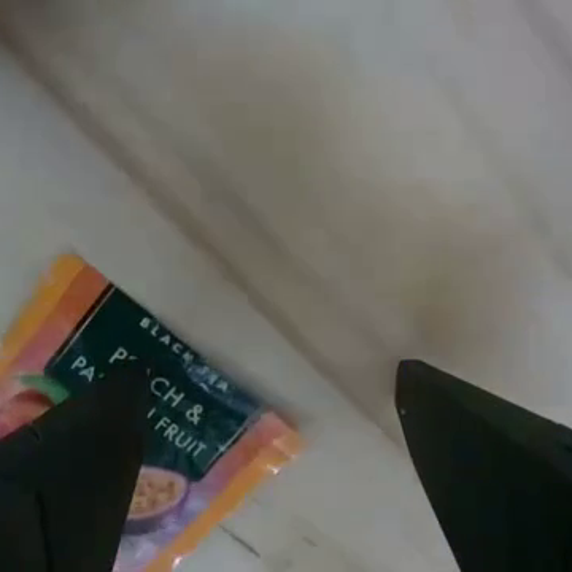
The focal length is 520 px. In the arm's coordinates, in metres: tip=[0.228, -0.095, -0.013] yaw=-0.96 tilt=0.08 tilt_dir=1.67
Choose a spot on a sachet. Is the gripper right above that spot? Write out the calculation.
Sachet: at (175, 409)
Where the gripper would land: (273, 365)
Gap right in the image ≈ -0.022 m
Gap up in the image ≈ -0.010 m
Image right, in the arm's axes = (cos(yaw), sin(yaw)) = (cos(-0.96), sin(-0.96)) = (0.574, -0.819)
Image up, in the arm's axes = (-sin(yaw), cos(yaw)) = (0.819, 0.574)
Move = gap right × image right + gap up × image up = -0.022 × (0.574, -0.819) + (-0.010) × (0.819, 0.574) = (-0.021, 0.012) m
New position = tip + move = (0.228, -0.095) + (-0.021, 0.012) = (0.207, -0.083) m
Length of the move = √((-0.021)² + 0.012²) = 0.024 m
Lined up (within 0.02 m)? 0.024 ≥ 0.02, so no
